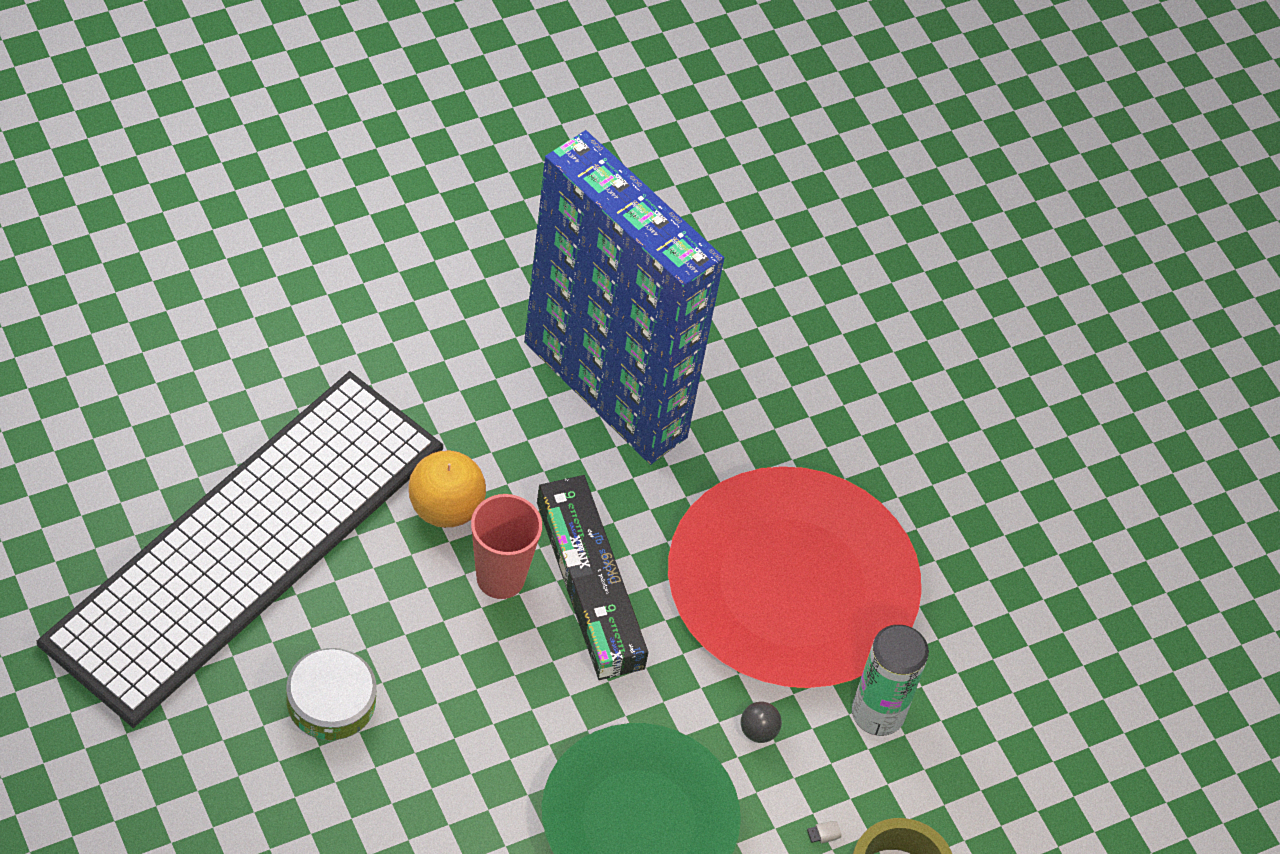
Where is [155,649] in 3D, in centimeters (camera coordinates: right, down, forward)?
(-46.3, 21.2, 278.0)

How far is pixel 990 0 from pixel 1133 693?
90.4cm

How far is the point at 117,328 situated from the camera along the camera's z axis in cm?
299.8

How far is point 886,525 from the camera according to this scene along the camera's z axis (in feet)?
9.638

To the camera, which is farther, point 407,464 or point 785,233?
point 785,233

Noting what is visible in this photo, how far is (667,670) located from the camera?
2841 millimetres

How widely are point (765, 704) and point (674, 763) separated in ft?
0.342

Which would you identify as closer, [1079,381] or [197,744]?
[197,744]

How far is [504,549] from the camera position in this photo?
2.877 meters

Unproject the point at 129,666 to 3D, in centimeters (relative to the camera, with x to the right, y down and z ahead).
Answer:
(-48.5, 22.8, 276.7)

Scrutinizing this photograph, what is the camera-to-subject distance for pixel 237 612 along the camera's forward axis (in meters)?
2.810

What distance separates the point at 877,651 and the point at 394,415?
0.569 m

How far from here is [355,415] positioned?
9.670 ft

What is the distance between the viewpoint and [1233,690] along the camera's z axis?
289.1 cm

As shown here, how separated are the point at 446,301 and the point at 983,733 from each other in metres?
0.723

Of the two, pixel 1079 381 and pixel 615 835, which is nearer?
pixel 615 835

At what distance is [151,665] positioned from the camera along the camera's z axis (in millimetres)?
2770
